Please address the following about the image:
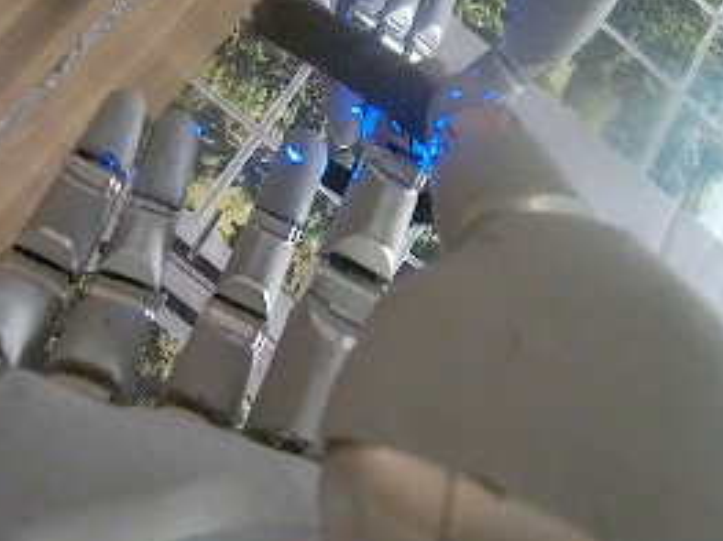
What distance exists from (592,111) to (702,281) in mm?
232

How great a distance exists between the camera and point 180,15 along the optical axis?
1.508 feet

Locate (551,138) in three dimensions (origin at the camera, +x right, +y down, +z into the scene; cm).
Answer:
(22.0, -14.6, 77.5)

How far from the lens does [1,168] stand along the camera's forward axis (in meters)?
0.348

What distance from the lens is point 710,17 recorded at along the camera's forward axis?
0.892 metres

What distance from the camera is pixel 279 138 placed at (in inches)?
25.80

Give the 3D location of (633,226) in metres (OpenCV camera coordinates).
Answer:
(0.319, -0.049, 0.794)

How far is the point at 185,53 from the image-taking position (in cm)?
54.9

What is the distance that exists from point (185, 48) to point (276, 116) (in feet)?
0.464

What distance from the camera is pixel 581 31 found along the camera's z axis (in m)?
0.255

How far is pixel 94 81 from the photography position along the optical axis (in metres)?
0.392

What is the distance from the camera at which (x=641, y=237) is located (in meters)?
0.795

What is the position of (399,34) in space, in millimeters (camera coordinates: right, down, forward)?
(16, -104, 297)

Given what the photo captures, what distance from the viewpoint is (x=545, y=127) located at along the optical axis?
775mm
